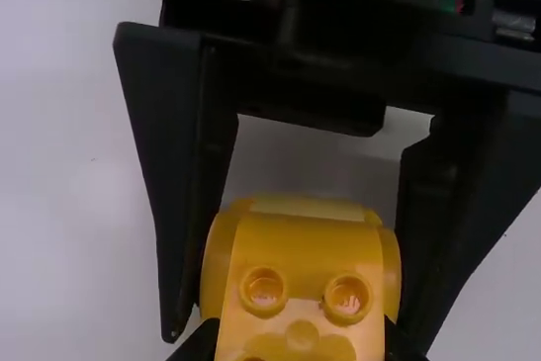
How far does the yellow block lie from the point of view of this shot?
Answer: 81 mm
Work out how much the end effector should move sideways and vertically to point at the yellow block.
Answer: 1 mm to the right, 21 mm up
